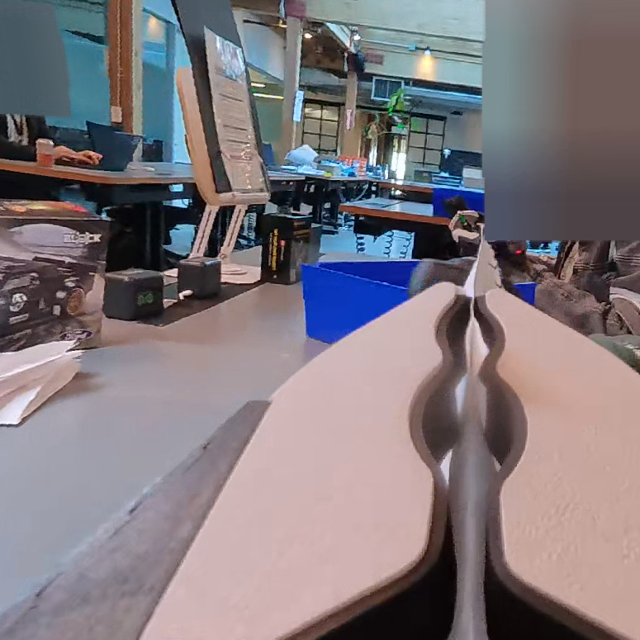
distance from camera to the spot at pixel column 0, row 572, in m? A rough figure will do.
0.39 m
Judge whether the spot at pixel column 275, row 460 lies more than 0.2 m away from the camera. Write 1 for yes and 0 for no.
0
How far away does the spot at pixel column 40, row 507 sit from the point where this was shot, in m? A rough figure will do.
0.45 m
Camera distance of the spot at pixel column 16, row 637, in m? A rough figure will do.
0.07 m
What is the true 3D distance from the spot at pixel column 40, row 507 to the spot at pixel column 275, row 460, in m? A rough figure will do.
0.41 m
